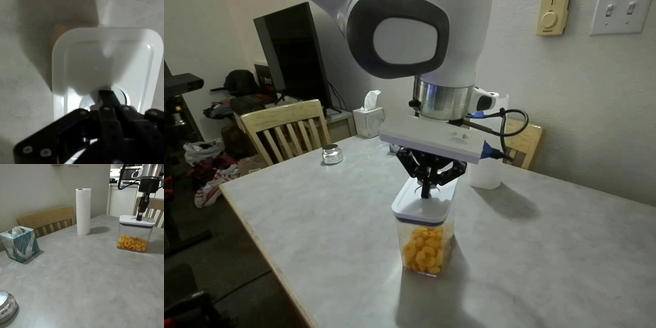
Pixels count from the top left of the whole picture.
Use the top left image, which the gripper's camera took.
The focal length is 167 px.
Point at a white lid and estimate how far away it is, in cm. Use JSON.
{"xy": [106, 65], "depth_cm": 15.9}
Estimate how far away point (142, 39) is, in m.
0.15
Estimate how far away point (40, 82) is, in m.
0.33
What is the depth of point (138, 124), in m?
0.10
